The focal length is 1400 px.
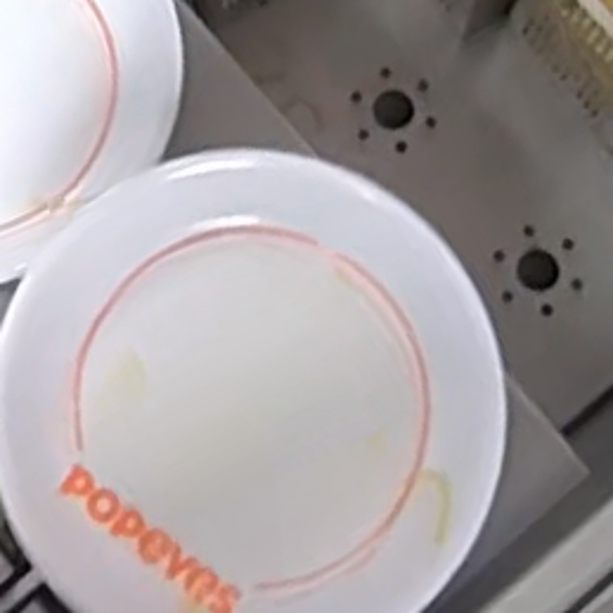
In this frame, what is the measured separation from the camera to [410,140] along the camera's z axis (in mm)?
726

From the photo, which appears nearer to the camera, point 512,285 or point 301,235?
point 301,235

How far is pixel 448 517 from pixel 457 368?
0.051 metres

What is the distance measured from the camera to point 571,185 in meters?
0.725

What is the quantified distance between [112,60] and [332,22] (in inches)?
7.97

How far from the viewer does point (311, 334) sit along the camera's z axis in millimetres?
517

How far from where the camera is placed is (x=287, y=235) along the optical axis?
20.05 inches

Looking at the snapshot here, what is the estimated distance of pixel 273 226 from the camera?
1.666 ft

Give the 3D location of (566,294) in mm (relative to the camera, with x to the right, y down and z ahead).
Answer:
(130, -7, 716)

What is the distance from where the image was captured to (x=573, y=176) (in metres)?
0.725

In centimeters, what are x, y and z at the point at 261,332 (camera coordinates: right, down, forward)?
(-1.7, 0.9, 51.6)

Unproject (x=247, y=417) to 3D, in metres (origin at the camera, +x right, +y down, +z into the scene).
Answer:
(-0.022, 0.040, 0.519)

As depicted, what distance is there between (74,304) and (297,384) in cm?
8.7

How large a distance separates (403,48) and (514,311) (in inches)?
5.76

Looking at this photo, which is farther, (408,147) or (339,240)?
(408,147)

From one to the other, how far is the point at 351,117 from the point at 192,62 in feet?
0.619

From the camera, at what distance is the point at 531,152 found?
726mm

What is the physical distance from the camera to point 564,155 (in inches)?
28.59

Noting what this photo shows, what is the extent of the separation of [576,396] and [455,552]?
23.3cm

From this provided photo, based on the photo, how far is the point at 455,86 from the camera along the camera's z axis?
0.726 metres

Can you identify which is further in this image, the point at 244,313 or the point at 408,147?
the point at 408,147
